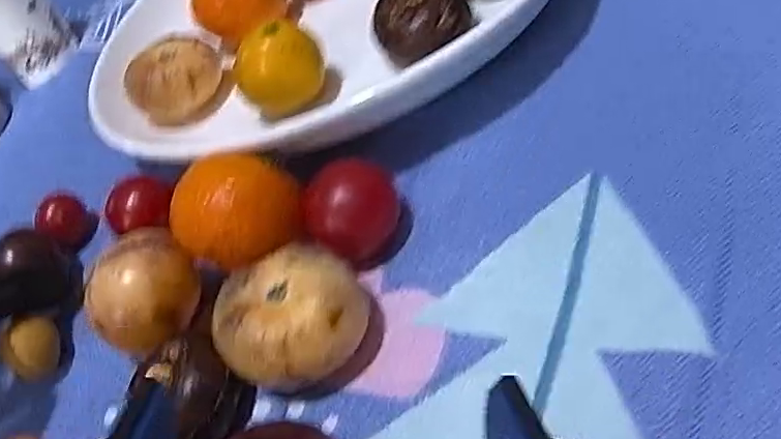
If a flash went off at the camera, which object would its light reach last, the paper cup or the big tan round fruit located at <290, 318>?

the paper cup

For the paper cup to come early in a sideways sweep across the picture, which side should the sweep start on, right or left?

left

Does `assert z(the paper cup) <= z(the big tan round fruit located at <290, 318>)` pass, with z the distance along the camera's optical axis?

no

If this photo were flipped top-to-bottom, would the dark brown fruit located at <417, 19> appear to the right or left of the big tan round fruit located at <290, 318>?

right

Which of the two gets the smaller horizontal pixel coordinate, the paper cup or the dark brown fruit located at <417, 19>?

the paper cup

